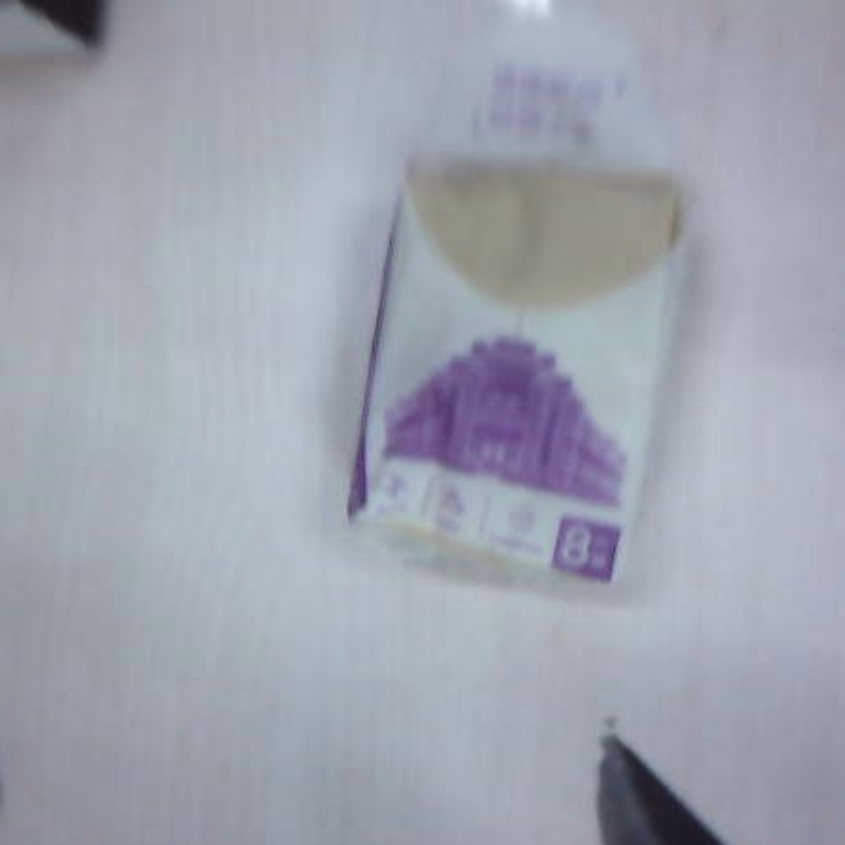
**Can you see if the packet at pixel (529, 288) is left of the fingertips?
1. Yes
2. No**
2

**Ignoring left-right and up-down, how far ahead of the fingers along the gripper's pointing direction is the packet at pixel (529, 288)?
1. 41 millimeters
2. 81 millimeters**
2

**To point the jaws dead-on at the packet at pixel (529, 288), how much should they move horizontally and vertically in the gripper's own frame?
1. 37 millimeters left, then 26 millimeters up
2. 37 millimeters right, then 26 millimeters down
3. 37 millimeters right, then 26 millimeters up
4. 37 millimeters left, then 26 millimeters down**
3

